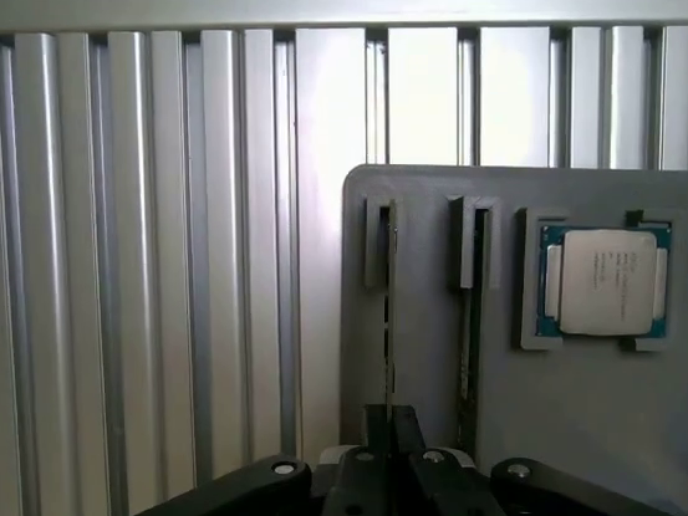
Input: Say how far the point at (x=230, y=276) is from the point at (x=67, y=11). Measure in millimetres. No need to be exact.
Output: 133 millimetres.
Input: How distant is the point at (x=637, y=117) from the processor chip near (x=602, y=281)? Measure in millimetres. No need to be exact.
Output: 78 millimetres.
